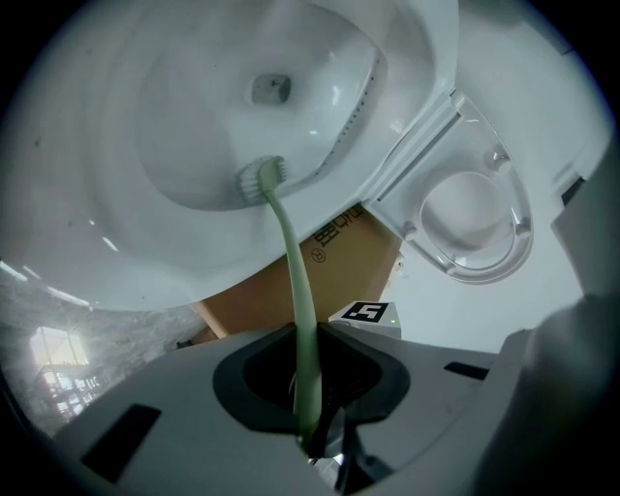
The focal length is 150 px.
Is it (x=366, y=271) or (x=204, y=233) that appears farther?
(x=366, y=271)

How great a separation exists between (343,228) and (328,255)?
0.11 metres

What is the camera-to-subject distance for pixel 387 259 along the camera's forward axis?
430 mm

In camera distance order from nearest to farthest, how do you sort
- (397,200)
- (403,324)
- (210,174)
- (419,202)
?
(210,174)
(419,202)
(397,200)
(403,324)

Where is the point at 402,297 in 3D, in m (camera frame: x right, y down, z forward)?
(0.587, 0.302, 0.815)

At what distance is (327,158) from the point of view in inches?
12.98

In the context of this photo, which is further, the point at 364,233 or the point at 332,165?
the point at 364,233

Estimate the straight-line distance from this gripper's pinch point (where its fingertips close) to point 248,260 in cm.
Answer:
10.8

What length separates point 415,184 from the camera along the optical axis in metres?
0.32

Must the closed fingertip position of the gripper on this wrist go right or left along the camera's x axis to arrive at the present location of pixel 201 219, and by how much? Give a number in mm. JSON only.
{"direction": "left", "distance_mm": 118}

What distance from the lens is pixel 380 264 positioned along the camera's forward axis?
1.322 ft

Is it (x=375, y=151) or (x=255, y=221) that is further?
(x=375, y=151)

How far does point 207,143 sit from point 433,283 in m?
0.97

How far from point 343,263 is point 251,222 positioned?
0.774 ft

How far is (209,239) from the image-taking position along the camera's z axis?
12.4cm

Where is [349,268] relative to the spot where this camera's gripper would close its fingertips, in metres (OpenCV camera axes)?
(0.088, -0.008, 0.238)

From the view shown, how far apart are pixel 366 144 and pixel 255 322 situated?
420 millimetres

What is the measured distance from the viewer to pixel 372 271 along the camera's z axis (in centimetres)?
37.8

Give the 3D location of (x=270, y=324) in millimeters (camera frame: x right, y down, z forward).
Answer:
(-69, 131, 239)

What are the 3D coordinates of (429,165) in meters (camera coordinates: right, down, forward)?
(0.286, -0.204, 0.263)

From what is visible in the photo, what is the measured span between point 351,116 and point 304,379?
0.44 meters

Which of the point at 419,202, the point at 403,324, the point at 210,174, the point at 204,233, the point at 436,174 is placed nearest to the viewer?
the point at 204,233

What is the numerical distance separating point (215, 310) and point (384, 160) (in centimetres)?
44.8

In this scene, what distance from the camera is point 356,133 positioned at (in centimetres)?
26.8

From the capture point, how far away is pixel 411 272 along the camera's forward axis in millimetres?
678

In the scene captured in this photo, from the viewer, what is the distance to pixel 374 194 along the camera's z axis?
1.242 feet

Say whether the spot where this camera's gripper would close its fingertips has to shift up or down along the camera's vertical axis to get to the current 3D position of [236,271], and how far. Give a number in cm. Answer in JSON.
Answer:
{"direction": "up", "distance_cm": 2.9}
